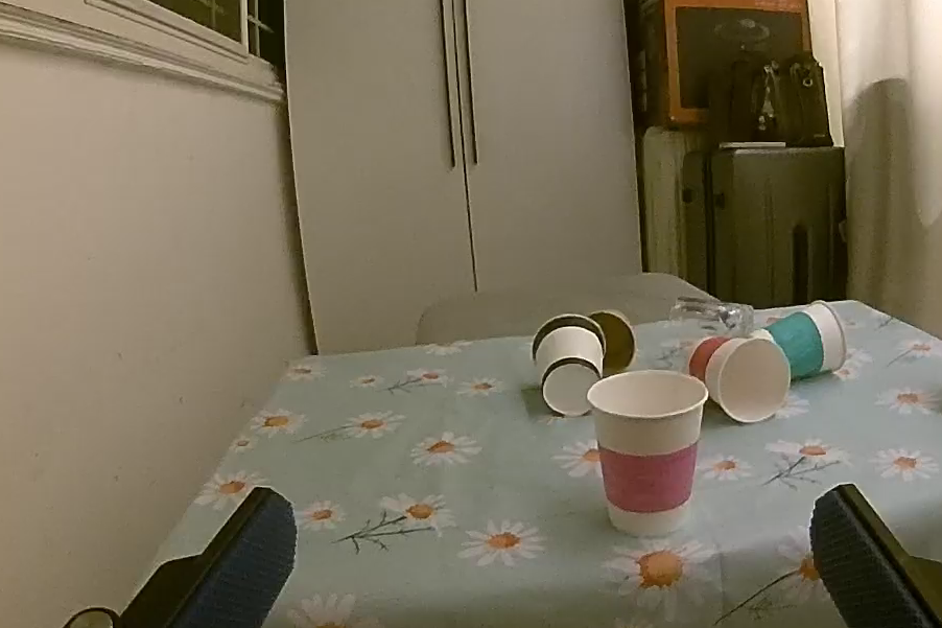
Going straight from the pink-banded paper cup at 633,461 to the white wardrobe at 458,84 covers 158.5 cm.
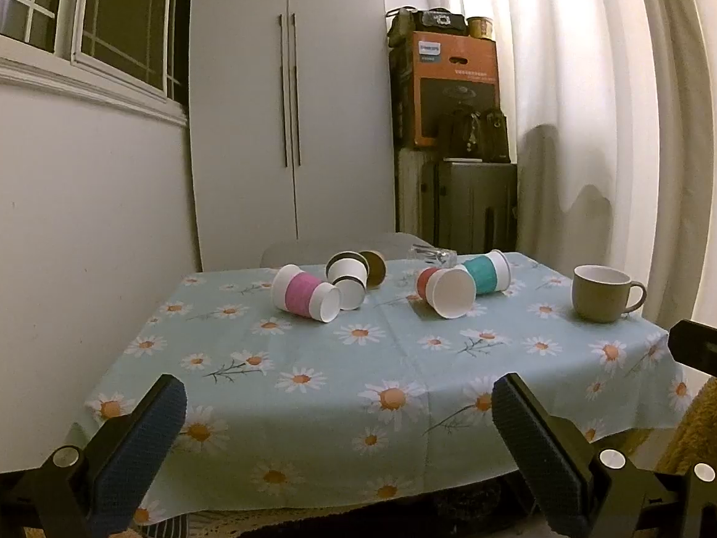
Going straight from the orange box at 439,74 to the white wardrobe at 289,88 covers 71.2 cm.
